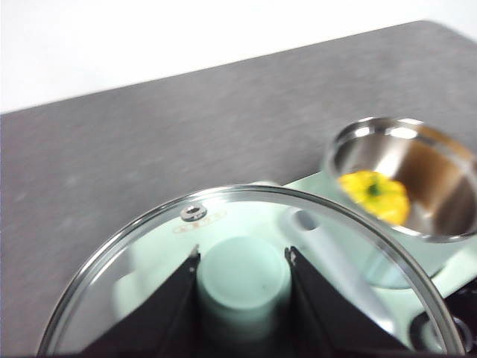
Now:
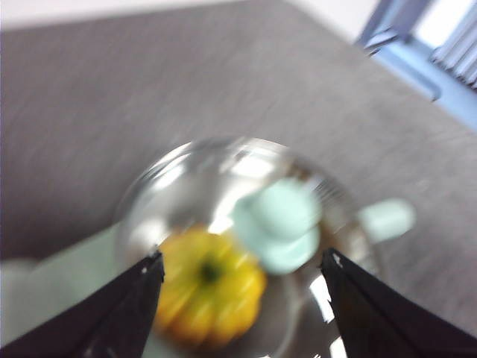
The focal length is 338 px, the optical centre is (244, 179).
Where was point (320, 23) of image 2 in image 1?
[464, 41]
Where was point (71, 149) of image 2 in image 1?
[270, 139]
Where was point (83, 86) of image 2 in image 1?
[273, 100]
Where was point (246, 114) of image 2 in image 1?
[394, 117]
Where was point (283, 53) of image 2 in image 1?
[427, 69]
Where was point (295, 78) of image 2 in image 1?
[440, 88]
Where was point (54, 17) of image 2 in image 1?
[251, 58]
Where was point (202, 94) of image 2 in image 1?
[357, 103]
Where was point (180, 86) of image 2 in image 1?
[340, 98]
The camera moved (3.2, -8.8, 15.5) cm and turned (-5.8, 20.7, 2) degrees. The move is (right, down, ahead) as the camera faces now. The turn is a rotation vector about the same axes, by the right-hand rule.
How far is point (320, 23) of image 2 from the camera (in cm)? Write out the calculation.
Match in image 1: (464, 41)
Lens distortion: small
Without the rotation = (464, 41) rotated by (5.8, -20.7, -2) degrees = (319, 18)
Parallax in y = 18 - 23 = -5 px, too small to triangulate
Depth by eye ≈ 82.0 cm
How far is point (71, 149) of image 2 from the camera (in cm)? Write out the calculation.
Match in image 1: (270, 139)
Lens distortion: small
Without the rotation = (270, 139) rotated by (5.8, -20.7, -2) degrees = (142, 102)
Parallax in x = 142 - 71 = 71 px
Pixels from centre = 142 - 244 = -102 px
Depth = (focal length · move right - pixels from centre · move ahead) / parallax = (338 · 3.2 - (-102) · 15.5) / 71 = (1081.6 - (-1581)) / 71 = 2662.6 / 71 = 37.5 cm
